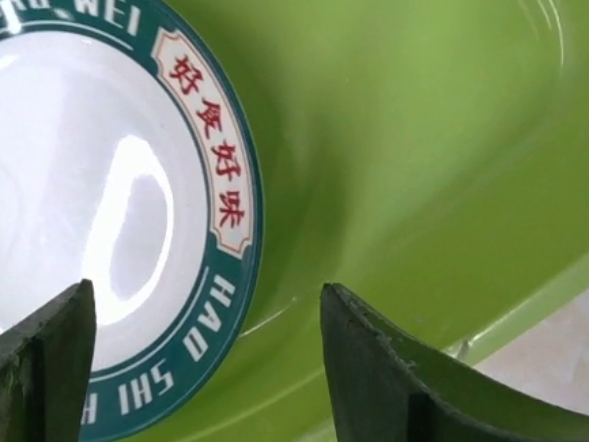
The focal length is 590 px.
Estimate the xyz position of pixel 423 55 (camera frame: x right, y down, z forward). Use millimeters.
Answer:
(51, -66, 241)

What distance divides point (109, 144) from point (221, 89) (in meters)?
0.062

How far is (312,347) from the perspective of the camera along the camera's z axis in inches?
9.47

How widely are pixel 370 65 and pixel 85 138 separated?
122mm

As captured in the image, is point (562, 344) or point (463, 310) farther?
point (562, 344)

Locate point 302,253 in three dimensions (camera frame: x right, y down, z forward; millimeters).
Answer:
(3, 14, 256)

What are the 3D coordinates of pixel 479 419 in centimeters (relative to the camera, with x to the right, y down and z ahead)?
(2.1, 2.3, 7.2)

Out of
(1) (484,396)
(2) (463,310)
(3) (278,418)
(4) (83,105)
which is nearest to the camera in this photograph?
(1) (484,396)

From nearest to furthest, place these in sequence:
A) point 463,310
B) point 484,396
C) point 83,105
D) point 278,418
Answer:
point 484,396
point 463,310
point 278,418
point 83,105

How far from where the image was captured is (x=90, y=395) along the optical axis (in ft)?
0.793

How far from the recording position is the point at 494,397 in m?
0.083

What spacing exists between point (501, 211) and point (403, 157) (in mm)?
44

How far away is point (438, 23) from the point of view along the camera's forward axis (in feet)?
0.783

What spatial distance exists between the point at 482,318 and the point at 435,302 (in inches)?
1.25

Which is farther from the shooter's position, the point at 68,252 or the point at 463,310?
the point at 68,252

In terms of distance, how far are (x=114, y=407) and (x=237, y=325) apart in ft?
0.227

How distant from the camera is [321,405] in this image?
0.196 m

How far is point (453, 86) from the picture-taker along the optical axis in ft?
0.791

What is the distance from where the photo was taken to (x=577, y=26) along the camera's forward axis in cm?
22.7

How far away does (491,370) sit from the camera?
254mm

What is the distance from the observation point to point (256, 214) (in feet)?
0.683

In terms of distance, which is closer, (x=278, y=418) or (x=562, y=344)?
(x=278, y=418)

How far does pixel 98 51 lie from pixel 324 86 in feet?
0.306
